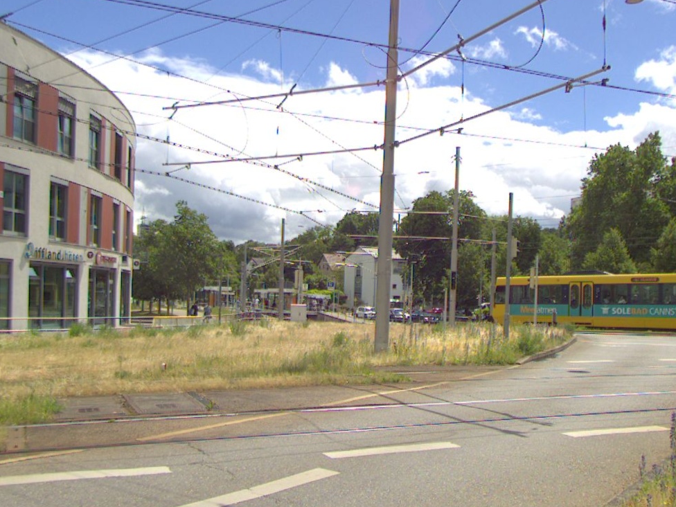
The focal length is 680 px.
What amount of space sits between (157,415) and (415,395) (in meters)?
3.93

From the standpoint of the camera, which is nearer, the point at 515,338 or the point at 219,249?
the point at 515,338

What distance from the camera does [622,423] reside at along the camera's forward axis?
8248 mm

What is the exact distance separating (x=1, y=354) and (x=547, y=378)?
11245mm

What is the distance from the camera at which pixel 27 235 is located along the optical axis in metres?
30.2

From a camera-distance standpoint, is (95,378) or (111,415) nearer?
(111,415)

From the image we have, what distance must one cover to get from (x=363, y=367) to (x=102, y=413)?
20.9ft

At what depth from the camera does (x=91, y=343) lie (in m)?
18.2

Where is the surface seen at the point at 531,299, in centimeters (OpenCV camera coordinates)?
(1090, 252, 3874)

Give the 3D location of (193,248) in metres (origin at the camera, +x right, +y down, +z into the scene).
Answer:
(-9.53, -0.28, 44.72)

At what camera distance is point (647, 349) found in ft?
64.8

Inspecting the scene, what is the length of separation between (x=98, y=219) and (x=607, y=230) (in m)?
49.5

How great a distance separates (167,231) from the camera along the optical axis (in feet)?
153

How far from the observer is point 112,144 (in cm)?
3985

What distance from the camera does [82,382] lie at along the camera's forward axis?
10630 millimetres

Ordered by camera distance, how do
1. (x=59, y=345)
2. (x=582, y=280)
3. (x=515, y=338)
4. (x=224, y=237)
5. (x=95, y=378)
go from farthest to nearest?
1. (x=224, y=237)
2. (x=582, y=280)
3. (x=515, y=338)
4. (x=59, y=345)
5. (x=95, y=378)

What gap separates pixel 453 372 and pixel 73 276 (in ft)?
86.8

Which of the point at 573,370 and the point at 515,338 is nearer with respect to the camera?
the point at 573,370

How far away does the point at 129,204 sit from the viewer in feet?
150

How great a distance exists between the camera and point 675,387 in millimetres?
11673

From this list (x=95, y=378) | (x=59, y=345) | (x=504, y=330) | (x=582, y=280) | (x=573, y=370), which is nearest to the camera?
(x=95, y=378)

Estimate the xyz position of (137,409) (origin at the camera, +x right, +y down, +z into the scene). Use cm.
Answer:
(-260, 195, 867)

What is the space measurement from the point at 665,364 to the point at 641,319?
2618cm
